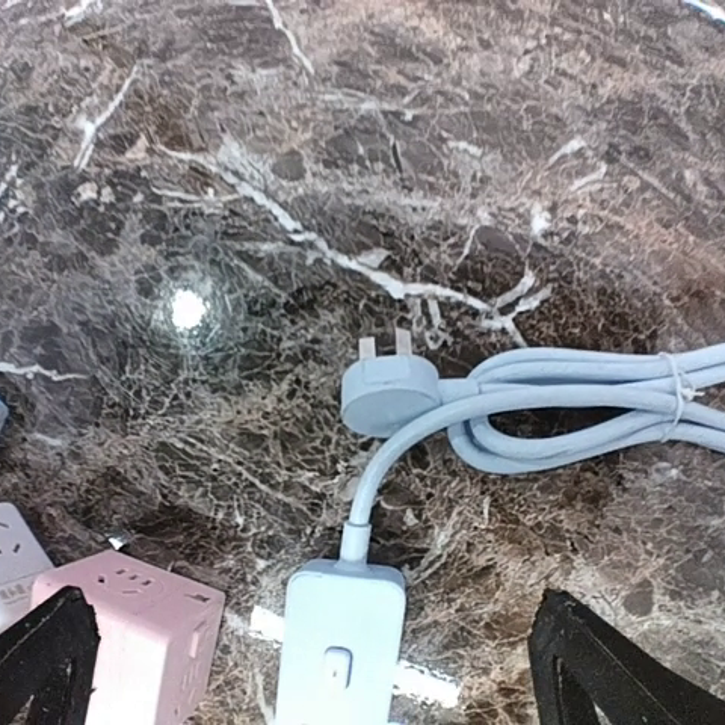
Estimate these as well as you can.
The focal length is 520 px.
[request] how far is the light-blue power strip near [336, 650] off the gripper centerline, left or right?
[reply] right 0.7 cm
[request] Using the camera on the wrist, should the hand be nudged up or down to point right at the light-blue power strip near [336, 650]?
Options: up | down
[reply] down
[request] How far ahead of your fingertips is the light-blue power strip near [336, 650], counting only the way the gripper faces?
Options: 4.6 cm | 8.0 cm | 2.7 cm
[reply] 4.6 cm
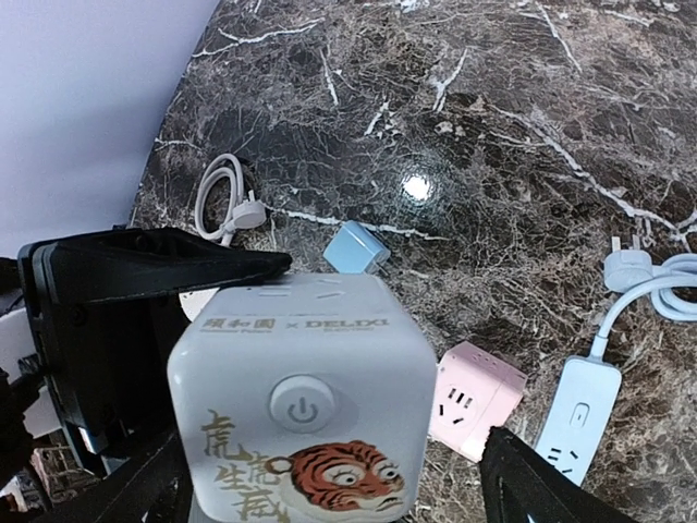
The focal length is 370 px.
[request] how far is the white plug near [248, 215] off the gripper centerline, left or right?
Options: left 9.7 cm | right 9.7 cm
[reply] left 9.7 cm
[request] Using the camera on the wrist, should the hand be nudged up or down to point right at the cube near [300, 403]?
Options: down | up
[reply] up
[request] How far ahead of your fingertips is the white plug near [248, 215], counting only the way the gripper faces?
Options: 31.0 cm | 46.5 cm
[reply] 31.0 cm
